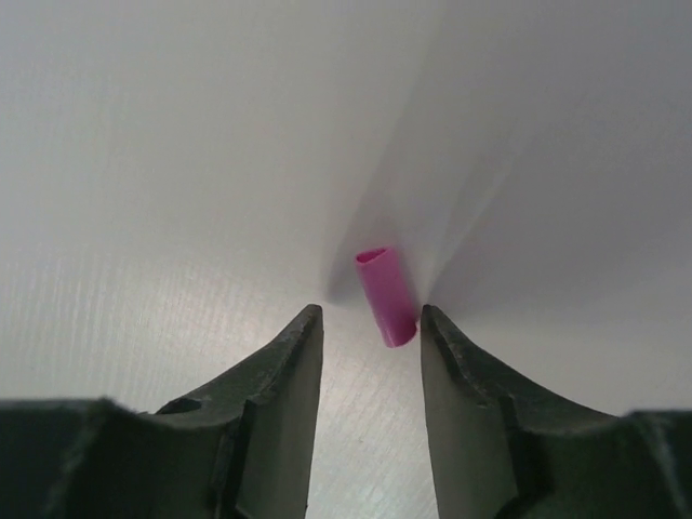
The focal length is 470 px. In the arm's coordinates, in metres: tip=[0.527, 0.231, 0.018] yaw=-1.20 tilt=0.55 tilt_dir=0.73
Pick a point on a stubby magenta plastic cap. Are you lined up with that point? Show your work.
Stubby magenta plastic cap: pixel (377, 262)
Where the gripper would land: (373, 309)
Offset right in the image ≈ 0.002 m
Offset up in the image ≈ 0.016 m
Image right, in the arm's axes = (cos(yaw), sin(yaw)) = (cos(-1.20), sin(-1.20)) = (0.362, -0.932)
Image up, in the arm's axes = (-sin(yaw), cos(yaw)) = (0.932, 0.362)
Move = offset right · image right + offset up · image up = 0.002 · (0.362, -0.932) + 0.016 · (0.932, 0.362) = (0.016, 0.004) m
Target = tip + move = (0.527, 0.231) + (0.016, 0.004) = (0.543, 0.235) m
Distance to move = √(0.016² + 0.004²) = 0.016 m
Lined up (within 0.02 m)? 0.016 < 0.02, so yes
